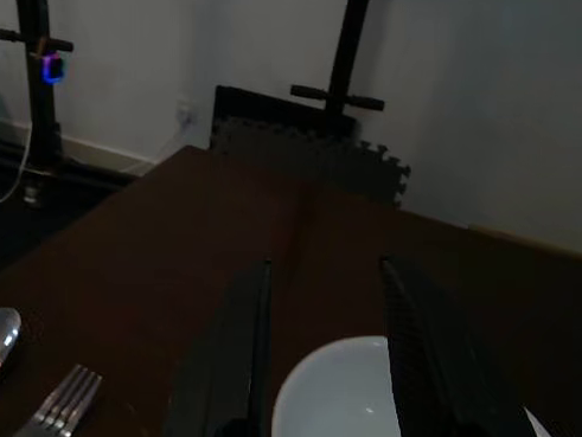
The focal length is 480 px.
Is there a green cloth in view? No
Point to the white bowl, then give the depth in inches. (368, 426), 11.0 inches
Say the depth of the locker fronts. No locker fronts in this image
